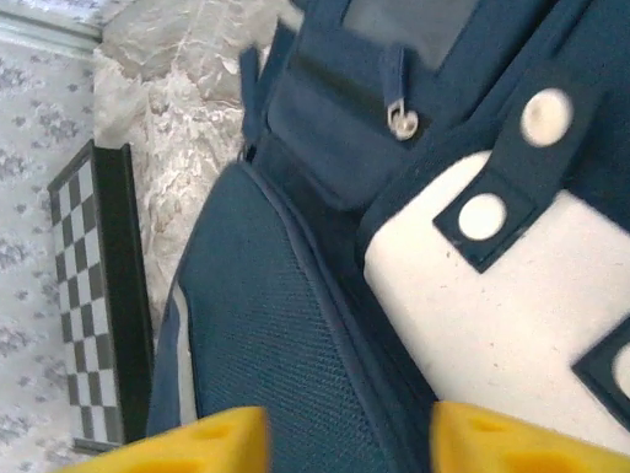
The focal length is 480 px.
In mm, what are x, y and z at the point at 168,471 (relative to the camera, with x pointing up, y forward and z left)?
(-35, 73, 22)

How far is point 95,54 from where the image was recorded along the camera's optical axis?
66.9cm

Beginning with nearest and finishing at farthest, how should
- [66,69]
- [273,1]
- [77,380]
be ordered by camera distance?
[273,1], [77,380], [66,69]

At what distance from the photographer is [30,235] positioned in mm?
667

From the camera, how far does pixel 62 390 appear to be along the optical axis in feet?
2.24

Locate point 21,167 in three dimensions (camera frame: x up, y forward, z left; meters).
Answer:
(0.091, 0.663, 0.390)

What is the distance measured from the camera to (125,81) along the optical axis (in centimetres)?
59.5

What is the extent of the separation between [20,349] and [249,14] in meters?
0.54

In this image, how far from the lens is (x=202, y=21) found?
464mm

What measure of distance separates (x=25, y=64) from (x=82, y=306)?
0.34 m

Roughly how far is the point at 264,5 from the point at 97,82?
0.37 metres

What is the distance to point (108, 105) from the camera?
63.5 cm

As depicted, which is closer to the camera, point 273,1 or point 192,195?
point 273,1

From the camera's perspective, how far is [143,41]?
56.0cm

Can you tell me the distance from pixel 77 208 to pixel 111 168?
0.07 metres

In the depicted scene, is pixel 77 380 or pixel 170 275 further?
pixel 77 380

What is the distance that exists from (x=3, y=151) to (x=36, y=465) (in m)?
0.42

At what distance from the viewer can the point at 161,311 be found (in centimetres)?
53.2

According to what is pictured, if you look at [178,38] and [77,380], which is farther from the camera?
[77,380]

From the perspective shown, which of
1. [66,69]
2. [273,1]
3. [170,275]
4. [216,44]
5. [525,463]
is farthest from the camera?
[66,69]

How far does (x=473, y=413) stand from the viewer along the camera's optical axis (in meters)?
0.08

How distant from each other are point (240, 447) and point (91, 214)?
55.3cm

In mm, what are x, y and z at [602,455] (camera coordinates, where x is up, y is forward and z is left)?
(-32, 65, -41)
